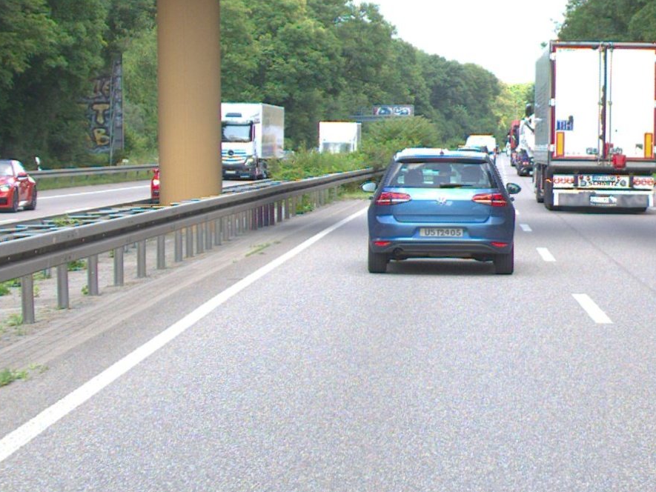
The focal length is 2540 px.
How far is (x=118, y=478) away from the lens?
11.6 meters

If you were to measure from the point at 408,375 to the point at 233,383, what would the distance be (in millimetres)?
1397

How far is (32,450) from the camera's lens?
12.5 metres

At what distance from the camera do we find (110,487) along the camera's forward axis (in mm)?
11265

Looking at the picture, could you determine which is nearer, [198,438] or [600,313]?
[198,438]

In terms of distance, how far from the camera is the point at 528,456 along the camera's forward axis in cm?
1256

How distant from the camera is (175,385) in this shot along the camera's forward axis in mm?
15853

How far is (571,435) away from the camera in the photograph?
1343 centimetres

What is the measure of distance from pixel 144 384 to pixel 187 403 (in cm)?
114

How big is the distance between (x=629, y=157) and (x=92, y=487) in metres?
46.9

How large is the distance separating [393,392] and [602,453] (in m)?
3.08

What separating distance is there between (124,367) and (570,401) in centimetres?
330

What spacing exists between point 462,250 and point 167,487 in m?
17.3

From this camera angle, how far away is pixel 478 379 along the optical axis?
54.6 feet

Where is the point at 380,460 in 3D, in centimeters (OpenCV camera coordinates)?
(25, 102, 1224)

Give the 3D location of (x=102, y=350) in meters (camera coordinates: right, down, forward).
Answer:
(-1.62, 0.75, 18.43)

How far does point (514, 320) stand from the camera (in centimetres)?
2213

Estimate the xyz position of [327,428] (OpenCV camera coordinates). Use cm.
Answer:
(0, 97, 1358)

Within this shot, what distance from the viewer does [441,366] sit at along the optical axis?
57.6ft
